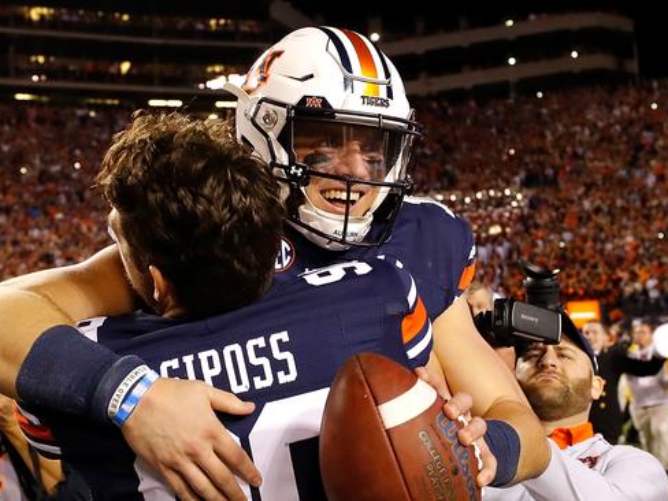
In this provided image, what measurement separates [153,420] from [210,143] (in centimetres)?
45

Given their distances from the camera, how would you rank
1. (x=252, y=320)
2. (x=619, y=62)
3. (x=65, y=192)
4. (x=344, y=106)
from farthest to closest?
1. (x=619, y=62)
2. (x=65, y=192)
3. (x=344, y=106)
4. (x=252, y=320)

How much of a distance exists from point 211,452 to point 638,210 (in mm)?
22487

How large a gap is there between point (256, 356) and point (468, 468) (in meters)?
0.37

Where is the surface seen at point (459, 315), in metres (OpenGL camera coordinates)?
(0.27, -0.14, -2.19)

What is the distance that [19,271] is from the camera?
66.9 ft

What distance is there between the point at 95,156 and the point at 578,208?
48.4 feet

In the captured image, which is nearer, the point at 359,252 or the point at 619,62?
the point at 359,252

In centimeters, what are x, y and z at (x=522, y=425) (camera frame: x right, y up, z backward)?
(34, -31, -181)

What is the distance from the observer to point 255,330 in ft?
5.17

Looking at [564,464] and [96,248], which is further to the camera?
[96,248]

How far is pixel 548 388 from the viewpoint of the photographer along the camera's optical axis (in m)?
3.39

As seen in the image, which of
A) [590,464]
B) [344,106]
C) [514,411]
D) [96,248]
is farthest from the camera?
[96,248]

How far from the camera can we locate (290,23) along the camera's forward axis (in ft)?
146

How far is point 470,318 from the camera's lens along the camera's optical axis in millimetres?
2200

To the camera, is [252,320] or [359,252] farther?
[359,252]

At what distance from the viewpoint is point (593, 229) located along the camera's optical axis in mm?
22521

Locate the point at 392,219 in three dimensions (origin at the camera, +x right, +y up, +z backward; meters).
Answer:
(0.13, 0.07, -2.27)

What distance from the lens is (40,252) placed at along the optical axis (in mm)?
22063

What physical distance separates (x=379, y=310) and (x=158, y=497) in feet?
1.52

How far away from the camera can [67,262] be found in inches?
869

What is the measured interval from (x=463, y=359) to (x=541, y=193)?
85.1ft

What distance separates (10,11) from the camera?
37558 millimetres
